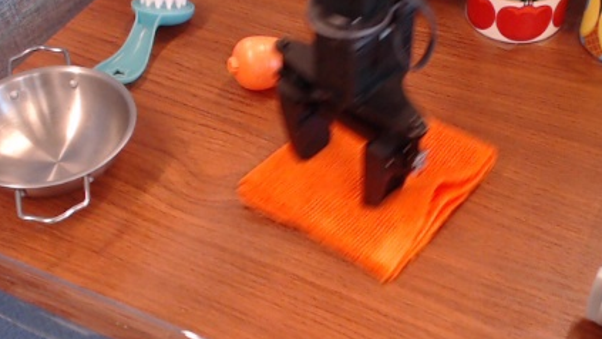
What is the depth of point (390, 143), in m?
0.431
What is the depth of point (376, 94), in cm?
43.6
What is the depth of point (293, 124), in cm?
47.6
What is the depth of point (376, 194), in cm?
45.4
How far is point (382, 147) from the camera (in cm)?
43.1
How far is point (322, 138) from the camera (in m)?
0.503
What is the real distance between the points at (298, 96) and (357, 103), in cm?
4.6
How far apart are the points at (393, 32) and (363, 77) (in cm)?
2.7
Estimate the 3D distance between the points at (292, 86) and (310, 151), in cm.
5.0
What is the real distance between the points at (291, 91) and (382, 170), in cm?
6.9
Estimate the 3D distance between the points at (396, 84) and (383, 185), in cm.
5.2
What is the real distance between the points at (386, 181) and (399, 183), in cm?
3.0
